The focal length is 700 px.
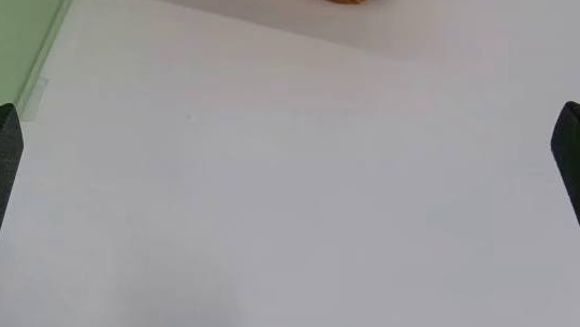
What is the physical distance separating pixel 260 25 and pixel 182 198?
5.57 inches

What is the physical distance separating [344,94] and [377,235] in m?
0.10

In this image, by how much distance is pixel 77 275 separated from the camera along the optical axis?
0.977ft

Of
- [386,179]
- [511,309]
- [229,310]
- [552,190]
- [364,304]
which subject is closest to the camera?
[229,310]

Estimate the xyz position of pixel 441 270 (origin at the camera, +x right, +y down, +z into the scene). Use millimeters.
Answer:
(75, 53, 356)

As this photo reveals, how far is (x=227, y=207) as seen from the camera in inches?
13.47

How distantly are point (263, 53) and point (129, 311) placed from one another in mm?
184

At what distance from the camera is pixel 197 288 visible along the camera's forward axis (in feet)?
1.02

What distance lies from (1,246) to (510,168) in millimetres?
281

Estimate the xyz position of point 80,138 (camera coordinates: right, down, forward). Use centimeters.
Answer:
(-10.6, -1.3, 34.2)

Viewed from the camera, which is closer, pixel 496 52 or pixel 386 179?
pixel 386 179

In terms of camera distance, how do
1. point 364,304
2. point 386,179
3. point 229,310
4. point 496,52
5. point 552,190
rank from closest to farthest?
point 229,310
point 364,304
point 386,179
point 552,190
point 496,52

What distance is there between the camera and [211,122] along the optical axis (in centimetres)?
37.2

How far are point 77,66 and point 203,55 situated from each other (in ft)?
0.24

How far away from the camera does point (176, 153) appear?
13.92 inches

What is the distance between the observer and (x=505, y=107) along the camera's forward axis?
0.45 m

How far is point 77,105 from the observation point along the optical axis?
35.4cm

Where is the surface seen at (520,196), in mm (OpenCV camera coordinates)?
(127, 18, 402)

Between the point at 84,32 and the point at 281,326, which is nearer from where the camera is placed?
the point at 281,326

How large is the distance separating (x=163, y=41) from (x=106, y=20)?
36mm

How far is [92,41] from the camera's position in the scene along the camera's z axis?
0.38 metres

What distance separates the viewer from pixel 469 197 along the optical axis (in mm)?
391

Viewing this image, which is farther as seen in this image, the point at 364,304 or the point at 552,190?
the point at 552,190
